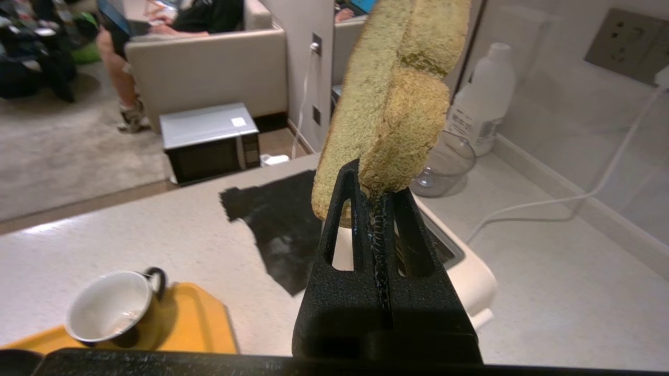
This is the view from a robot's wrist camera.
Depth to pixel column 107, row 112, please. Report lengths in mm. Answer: 2256 mm.
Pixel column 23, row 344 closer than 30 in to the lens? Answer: Yes.
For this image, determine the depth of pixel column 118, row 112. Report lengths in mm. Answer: 2264 mm.
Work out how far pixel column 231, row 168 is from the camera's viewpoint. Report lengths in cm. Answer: 184.4 cm.
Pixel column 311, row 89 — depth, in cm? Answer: 177.6 cm.
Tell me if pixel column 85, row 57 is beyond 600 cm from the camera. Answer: No.
